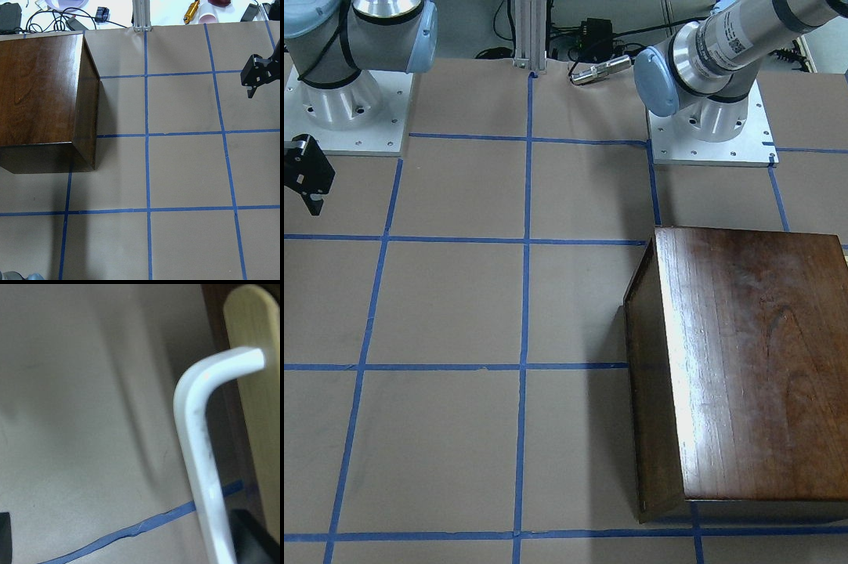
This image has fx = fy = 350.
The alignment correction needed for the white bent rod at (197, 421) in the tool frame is three centimetres to the right and five centimetres up.
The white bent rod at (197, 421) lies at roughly fifteen centimetres from the camera.
